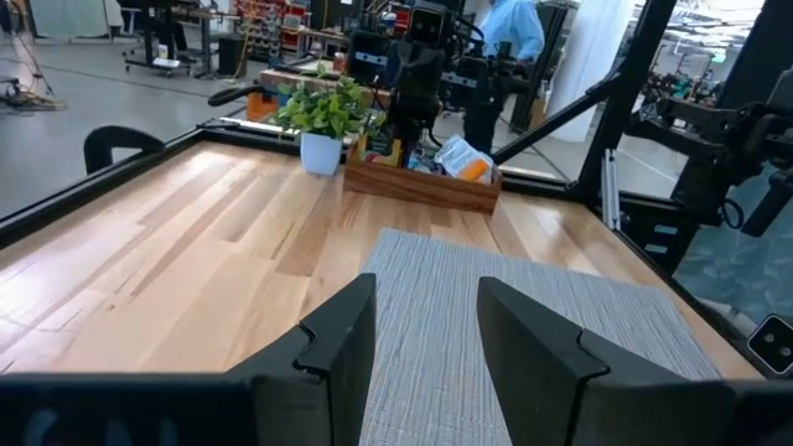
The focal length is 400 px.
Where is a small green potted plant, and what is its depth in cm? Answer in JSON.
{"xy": [326, 113], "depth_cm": 60.3}
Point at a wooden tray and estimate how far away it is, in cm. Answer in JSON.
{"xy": [373, 179], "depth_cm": 62.3}
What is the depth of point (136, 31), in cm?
476.8
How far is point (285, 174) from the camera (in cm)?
65.1
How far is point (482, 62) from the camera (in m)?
0.559
